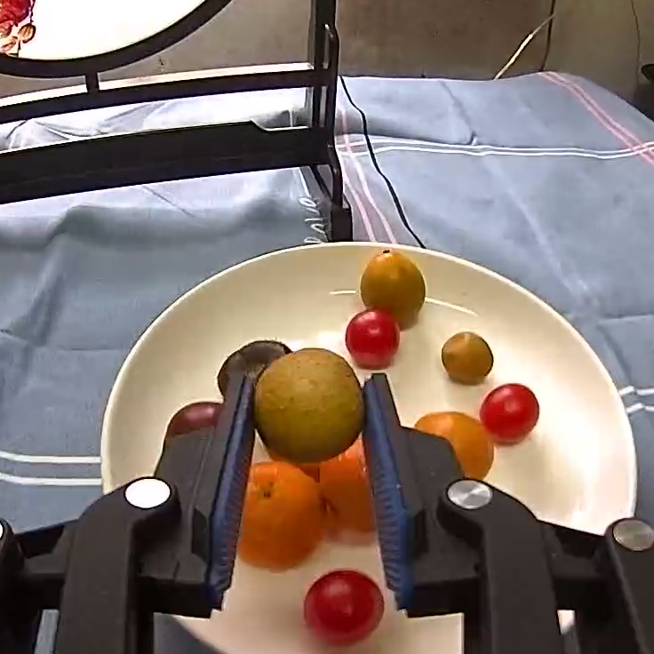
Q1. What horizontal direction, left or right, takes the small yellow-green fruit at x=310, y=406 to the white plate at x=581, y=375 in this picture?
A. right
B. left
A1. A. right

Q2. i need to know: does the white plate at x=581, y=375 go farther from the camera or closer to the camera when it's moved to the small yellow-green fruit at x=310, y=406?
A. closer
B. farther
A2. A. closer

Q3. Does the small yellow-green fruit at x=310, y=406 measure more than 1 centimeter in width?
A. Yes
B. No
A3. A. Yes

